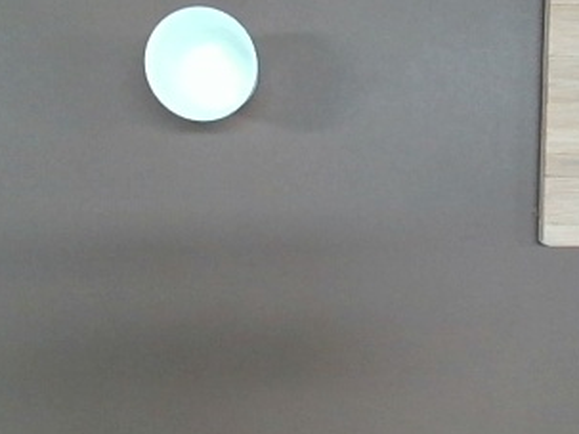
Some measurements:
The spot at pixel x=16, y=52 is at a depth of 24.1 inches.
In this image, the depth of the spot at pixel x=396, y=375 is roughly 23.7 inches.
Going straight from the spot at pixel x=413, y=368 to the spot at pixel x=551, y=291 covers 5.1 inches.
